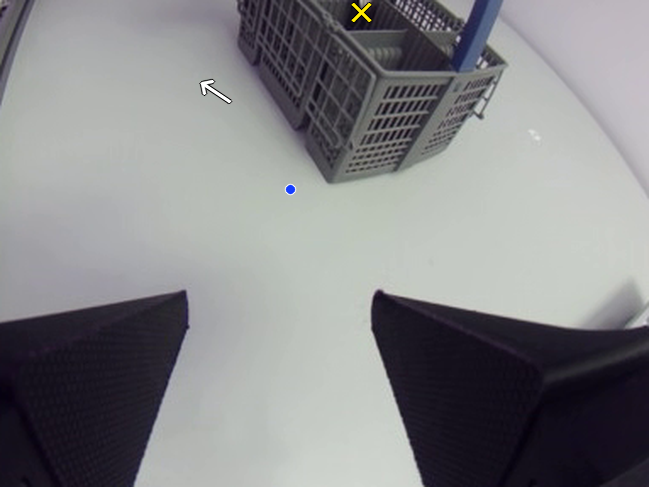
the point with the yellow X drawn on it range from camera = 10.8 inches
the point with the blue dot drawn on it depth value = 11.7 inches
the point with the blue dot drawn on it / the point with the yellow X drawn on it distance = 6.2 inches
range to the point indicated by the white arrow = 13.0 inches
